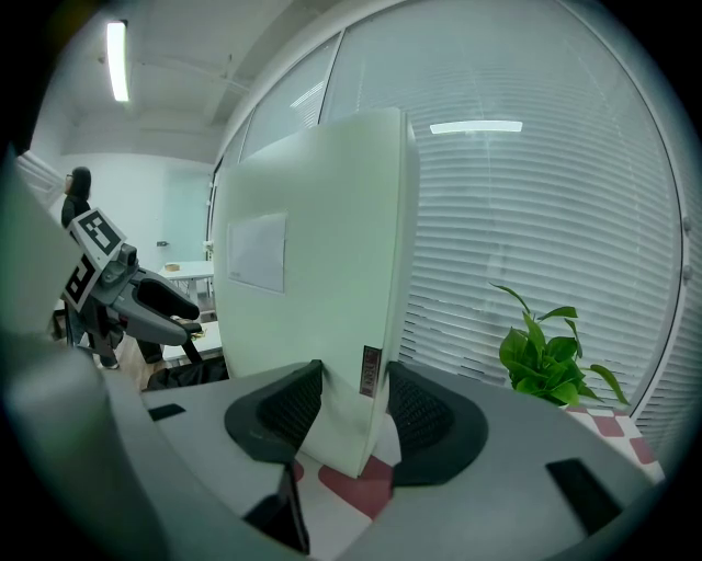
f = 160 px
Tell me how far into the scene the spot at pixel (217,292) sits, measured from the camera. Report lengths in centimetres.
16.4
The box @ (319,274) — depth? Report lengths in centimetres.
10.7
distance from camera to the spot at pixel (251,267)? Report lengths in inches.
5.2
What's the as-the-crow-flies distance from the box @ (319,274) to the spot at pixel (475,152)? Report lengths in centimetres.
41.6
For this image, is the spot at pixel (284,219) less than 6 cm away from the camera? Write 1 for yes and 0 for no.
0
